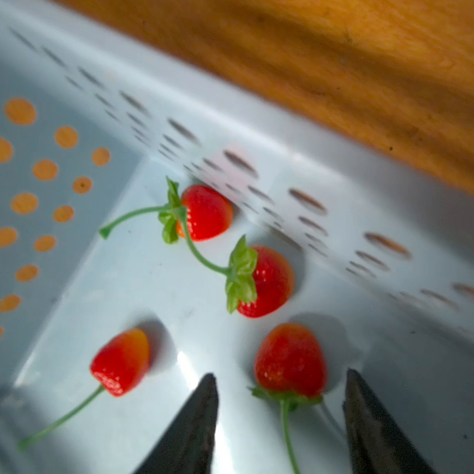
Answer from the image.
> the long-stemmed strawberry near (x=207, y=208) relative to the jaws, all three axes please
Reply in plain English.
0.028 m left, 0.047 m up and 0.043 m forward to reach the long-stemmed strawberry near (x=207, y=208).
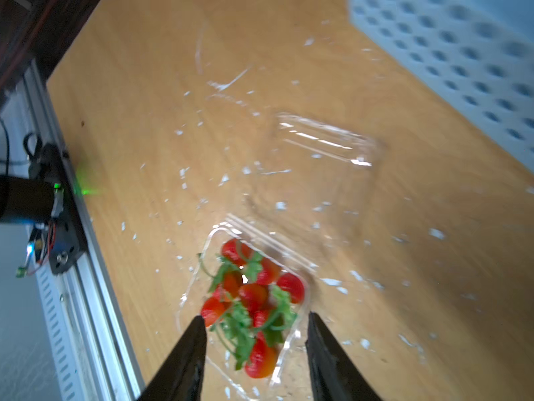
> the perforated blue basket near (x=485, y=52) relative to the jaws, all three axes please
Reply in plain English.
0.114 m right, 0.099 m up and 0.064 m forward to reach the perforated blue basket near (x=485, y=52).
